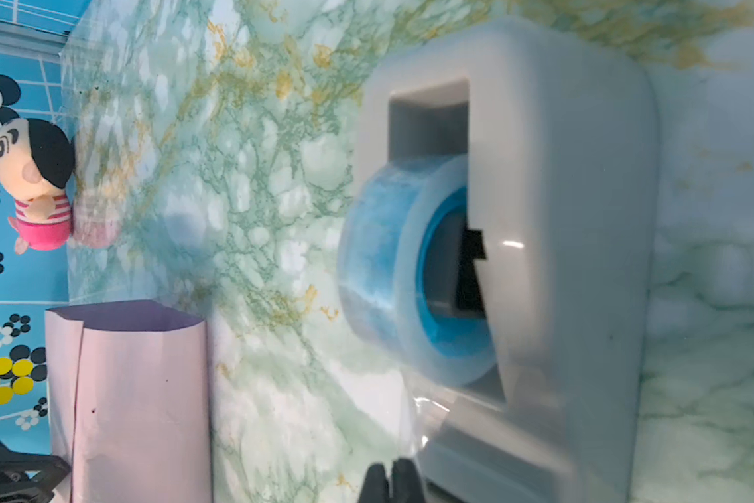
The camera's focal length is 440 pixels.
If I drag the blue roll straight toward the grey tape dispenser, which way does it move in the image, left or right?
right
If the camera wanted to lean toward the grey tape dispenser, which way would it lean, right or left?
right
